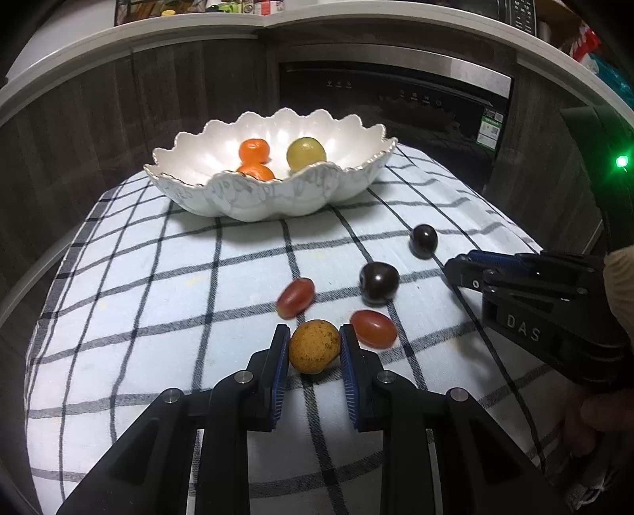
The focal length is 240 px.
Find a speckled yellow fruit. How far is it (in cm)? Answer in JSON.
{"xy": [314, 348], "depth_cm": 10.2}
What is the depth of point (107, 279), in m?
0.167
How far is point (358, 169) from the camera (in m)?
0.178
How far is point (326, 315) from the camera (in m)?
0.153
